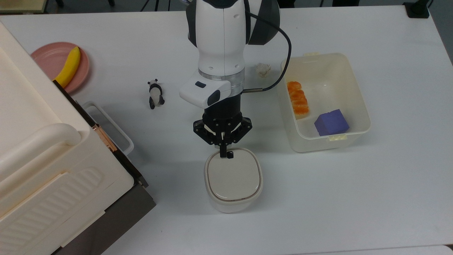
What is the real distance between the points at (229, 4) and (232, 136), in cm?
29.6
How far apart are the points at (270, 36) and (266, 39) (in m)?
0.009
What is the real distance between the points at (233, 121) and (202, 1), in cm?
25.2
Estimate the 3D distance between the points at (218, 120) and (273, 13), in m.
0.23
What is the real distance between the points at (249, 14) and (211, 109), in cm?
19.0
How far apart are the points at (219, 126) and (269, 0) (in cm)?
26.3
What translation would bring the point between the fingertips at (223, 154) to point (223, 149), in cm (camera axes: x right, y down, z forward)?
0.1, -1.1, -1.4
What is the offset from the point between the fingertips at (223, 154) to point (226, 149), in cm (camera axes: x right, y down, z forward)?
0.7, -1.2, -2.4
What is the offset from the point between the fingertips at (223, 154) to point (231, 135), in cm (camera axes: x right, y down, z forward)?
1.9, -4.4, -3.1
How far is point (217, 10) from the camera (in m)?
0.49
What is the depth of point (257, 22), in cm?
58.9
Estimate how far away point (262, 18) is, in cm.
58.5
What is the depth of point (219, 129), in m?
0.66
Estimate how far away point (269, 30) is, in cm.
60.0
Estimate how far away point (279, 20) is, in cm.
60.5
